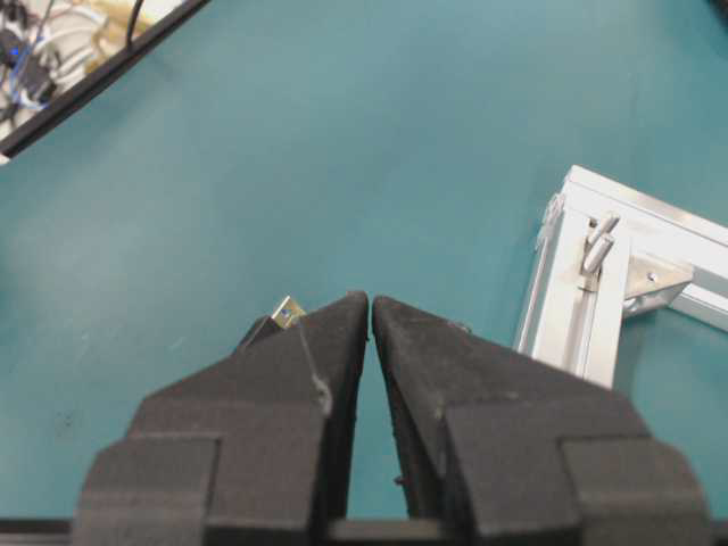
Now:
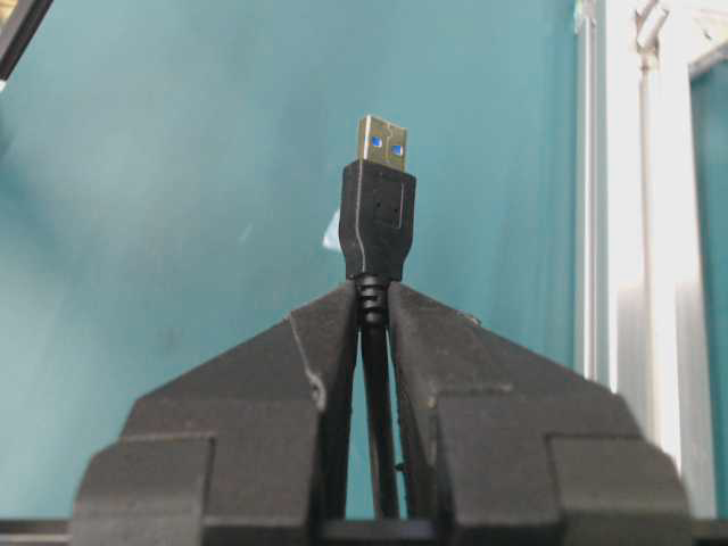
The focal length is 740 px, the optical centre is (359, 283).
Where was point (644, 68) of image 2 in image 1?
[584, 290]
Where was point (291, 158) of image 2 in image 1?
[242, 287]
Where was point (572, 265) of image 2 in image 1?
hidden
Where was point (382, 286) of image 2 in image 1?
moved
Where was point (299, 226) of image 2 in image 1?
[228, 348]
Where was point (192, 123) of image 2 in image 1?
[163, 234]
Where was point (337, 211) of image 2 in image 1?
hidden
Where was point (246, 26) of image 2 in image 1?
[240, 170]
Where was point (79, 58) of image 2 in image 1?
[83, 157]
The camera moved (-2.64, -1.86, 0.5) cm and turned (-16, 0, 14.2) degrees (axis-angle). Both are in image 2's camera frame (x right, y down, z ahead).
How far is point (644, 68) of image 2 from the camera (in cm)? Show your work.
In image 1: (584, 290)
Lens distortion: small
Without the rotation = (584, 290) rotated by (16, 0, -14.2) degrees = (563, 21)
Shift in x = 563 - 644 = -81 px
Pixels from centre = 563 - 359 = 204 px
Depth = (focal length * move right - pixels from centre * move ahead) / shift = (740 * (-2.64) - 204 * 0.5) / (-81) = (-1953.6 - 102) / (-81) = -2055.6 / (-81) = 25.4 cm
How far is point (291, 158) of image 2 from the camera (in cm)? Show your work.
In image 1: (242, 287)
Lens distortion: small
Without the rotation = (242, 287) rotated by (16, 0, -14.2) degrees = (217, 108)
Shift in x = 217 - 291 = -74 px
Pixels from centre = 217 - 359 = -142 px
Depth = (focal length * move right - pixels from centre * move ahead) / shift = (740 * (-2.64) - (-142) * 0.5) / (-74) = (-1953.6 - (-71)) / (-74) = -1882.6 / (-74) = 25.4 cm
